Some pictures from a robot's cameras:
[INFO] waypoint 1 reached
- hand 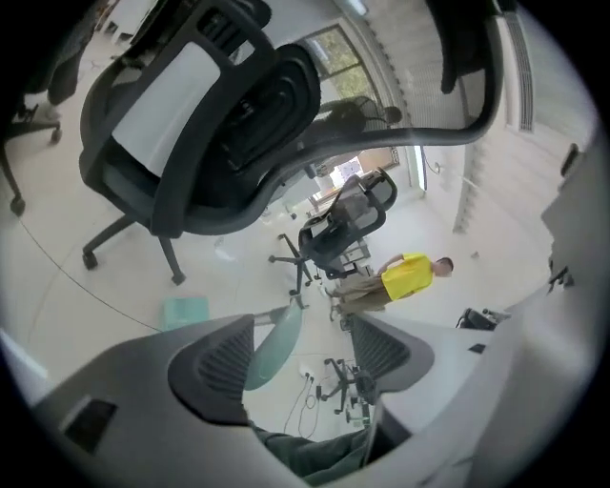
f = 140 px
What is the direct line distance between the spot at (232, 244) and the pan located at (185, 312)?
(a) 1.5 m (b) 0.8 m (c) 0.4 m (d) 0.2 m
b
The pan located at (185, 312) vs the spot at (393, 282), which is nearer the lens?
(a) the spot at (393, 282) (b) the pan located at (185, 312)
b
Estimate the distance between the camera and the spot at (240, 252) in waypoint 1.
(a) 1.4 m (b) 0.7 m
a
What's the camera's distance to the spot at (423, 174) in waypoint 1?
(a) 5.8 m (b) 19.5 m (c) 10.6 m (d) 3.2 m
d
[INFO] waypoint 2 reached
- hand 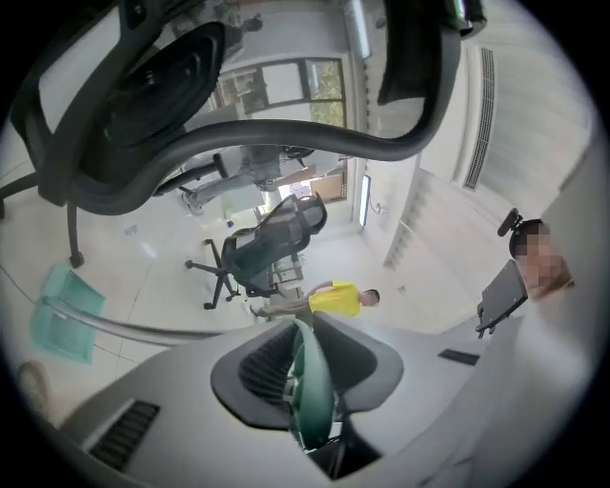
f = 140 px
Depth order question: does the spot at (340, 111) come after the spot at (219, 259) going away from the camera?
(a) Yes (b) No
a
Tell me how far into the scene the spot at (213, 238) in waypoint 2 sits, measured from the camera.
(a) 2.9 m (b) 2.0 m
b
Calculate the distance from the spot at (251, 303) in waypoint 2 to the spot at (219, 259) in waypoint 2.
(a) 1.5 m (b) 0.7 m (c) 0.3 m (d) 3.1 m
a
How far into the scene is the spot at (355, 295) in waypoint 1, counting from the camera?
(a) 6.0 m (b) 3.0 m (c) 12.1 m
b
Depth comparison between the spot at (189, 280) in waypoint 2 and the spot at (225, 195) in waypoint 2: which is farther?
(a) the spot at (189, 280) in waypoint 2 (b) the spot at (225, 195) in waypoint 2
b
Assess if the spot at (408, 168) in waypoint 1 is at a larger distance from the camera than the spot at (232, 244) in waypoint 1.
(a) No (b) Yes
b
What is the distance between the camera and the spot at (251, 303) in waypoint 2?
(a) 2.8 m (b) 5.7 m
a
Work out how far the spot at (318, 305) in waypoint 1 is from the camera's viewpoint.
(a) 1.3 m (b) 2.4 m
b
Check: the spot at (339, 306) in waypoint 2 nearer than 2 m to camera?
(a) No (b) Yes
a
